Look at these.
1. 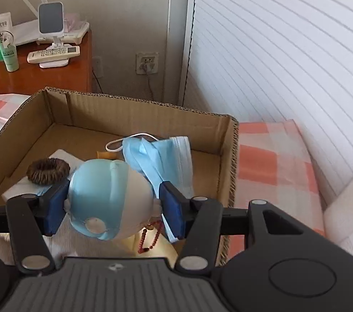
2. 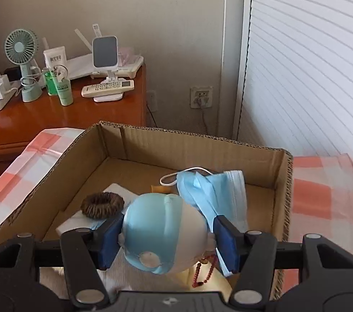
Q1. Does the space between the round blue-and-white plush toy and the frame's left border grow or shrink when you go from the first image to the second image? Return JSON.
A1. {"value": "grow"}

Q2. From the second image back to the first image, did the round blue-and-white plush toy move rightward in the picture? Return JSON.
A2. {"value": "no"}

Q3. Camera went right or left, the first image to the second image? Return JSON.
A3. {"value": "left"}

